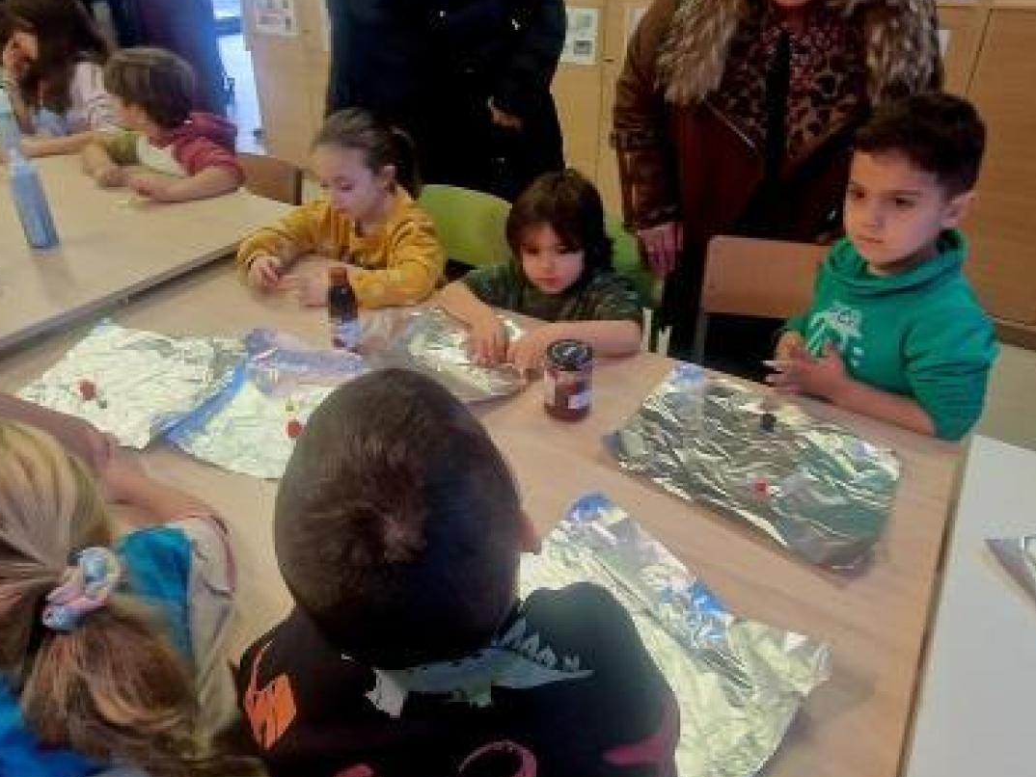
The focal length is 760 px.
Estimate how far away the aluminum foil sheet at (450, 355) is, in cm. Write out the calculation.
Endpoints: (363, 321), (526, 386)
Real size ≈ 32.3 cm
Size in the image = √((526 − 363)² + (386 − 321)²) = 175 px
Distance = focal length × real size / size in the image = 760 × 32.3 / 175 = 140.3 cm
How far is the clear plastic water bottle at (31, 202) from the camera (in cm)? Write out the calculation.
Endpoints: (18, 154), (48, 250)
Real size ≈ 22.8 cm
Size in the image = √((48 − 18)² + (250 − 154)²) = 101 px
Distance = focal length × real size / size in the image = 760 × 22.8 / 101 = 171.6 cm
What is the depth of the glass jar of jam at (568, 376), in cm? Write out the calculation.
Endpoints: (570, 340), (566, 421)
Real size ≈ 13.1 cm
Size in the image = √((570 − 566)² + (421 − 340)²) = 81 px
Distance = focal length × real size / size in the image = 760 × 13.1 / 81 = 122.9 cm
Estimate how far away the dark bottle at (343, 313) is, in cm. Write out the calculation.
Endpoints: (337, 266), (349, 350)
Real size ≈ 16.1 cm
Size in the image = √((349 − 337)² + (350 − 266)²) = 85 px
Distance = focal length × real size / size in the image = 760 × 16.1 / 85 = 144.0 cm
